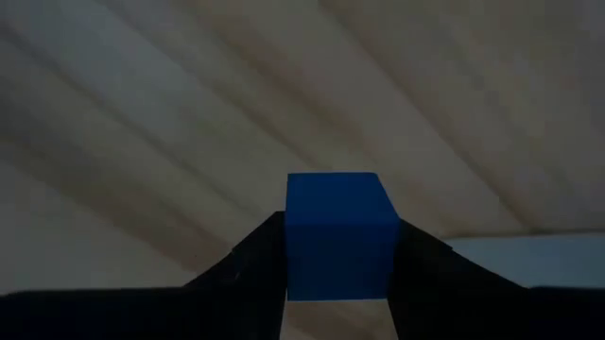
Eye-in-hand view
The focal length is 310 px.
Any idea how wide the small blue cube is in meters? No need to be exact. Answer in JSON. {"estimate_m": 0.03}
